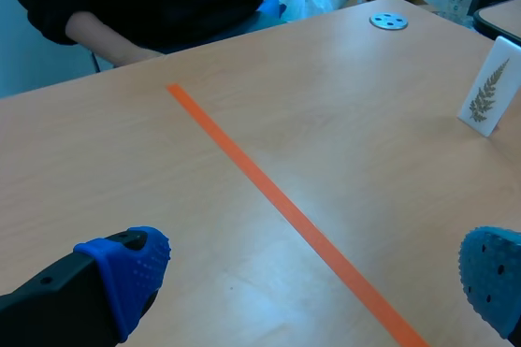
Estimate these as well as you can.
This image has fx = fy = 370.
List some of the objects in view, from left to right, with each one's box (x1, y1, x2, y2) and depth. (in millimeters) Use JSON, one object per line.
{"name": "dark blue object", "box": [74, 226, 171, 342], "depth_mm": 96}
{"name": "round metal disc", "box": [369, 12, 408, 30], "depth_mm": 743}

